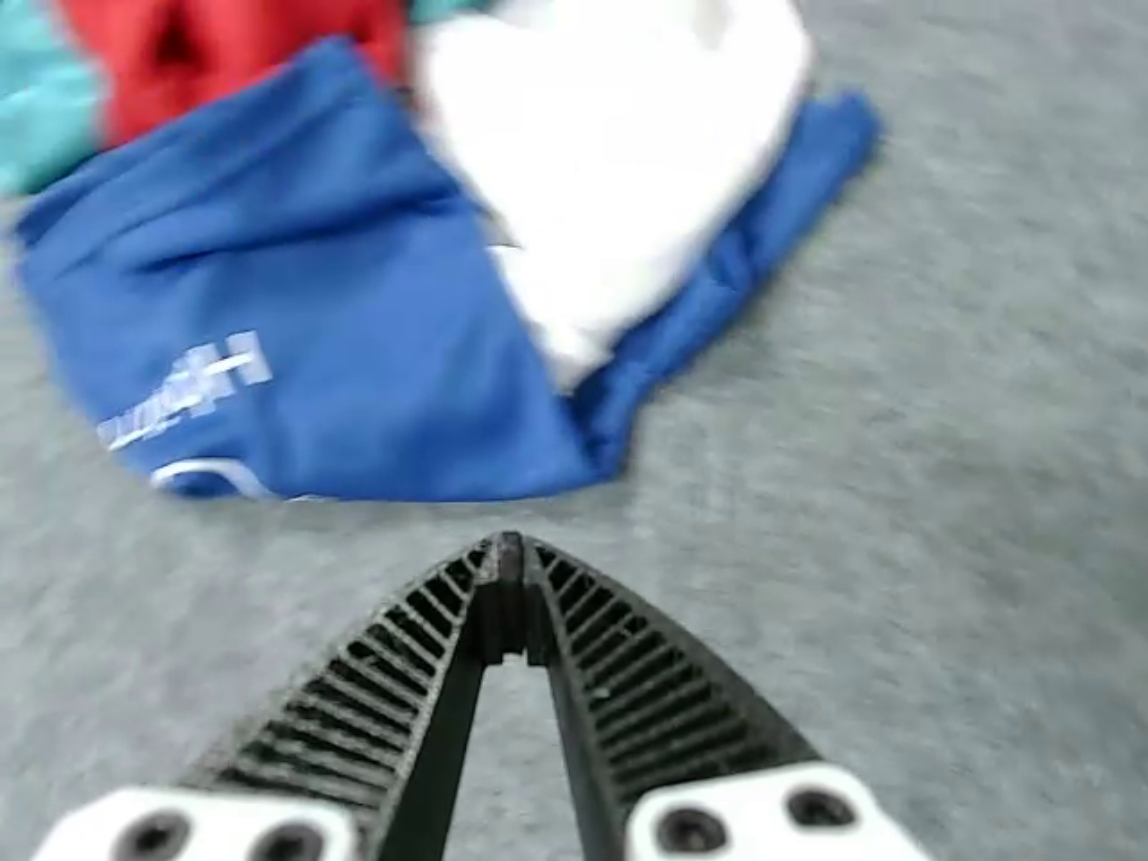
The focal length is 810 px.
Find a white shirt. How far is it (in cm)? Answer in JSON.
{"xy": [612, 137], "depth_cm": 26.2}
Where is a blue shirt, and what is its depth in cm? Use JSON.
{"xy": [323, 305], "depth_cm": 26.8}
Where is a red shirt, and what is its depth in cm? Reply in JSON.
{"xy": [216, 43], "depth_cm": 26.8}
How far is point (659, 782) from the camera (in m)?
0.080
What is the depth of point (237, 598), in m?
0.302
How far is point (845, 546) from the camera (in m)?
0.246
